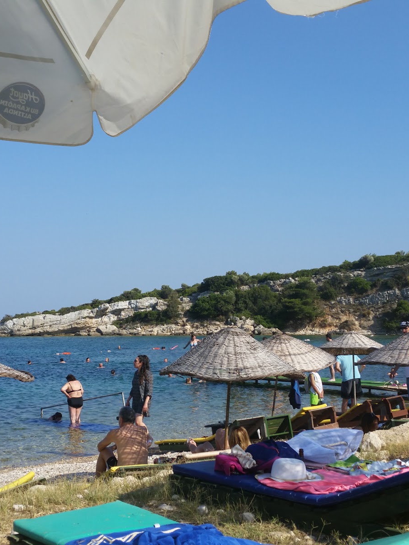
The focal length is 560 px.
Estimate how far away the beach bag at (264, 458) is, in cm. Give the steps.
Opposite edges: (245, 450), (278, 450)
Physical size: about 29.1 cm
Size in pixels = 278 - 245 = 33 px
Distance = focal length * physical size / size in pixels = 560 * 29.1 / 33 = 493.8 cm
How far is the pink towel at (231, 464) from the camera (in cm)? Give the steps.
Opposite edges: (214, 469), (244, 469)
Physical size: about 26.6 cm
Size in pixels = 244 - 214 = 30 px
Distance = focal length * physical size / size in pixels = 560 * 26.6 / 30 = 496.5 cm
